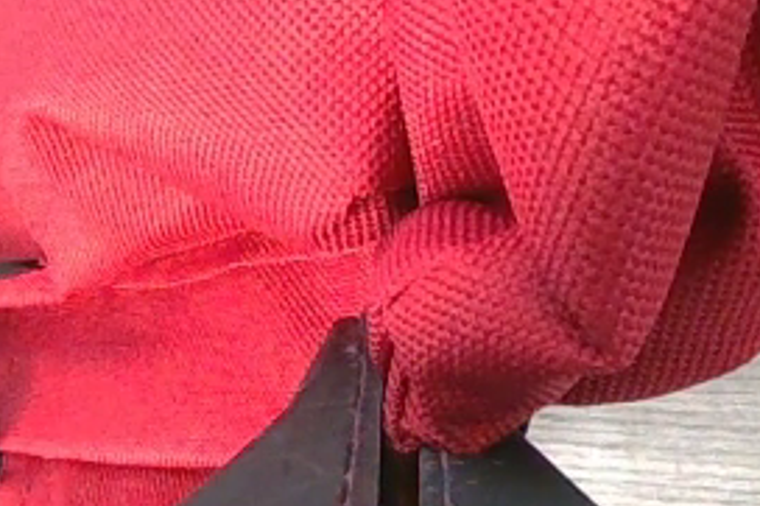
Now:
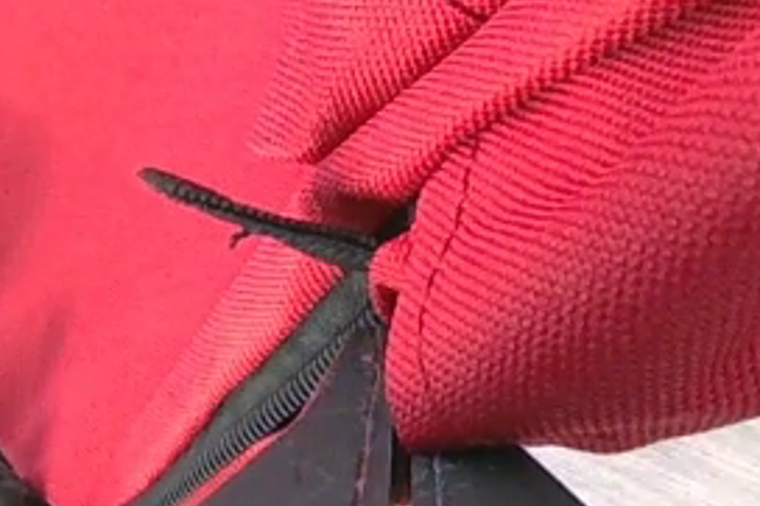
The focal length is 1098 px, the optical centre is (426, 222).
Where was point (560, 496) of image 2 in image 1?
on the gripper
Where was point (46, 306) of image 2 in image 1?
out of view
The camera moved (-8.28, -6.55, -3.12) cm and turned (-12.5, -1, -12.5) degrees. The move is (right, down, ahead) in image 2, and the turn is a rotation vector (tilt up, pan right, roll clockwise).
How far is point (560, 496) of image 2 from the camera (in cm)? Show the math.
In image 1: it moves with the camera, so can't triangulate
Depth by eye ≈ 9.0 cm
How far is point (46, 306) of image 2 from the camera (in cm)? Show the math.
In image 1: out of view, so can't triangulate
Depth by eye ≈ 27.6 cm
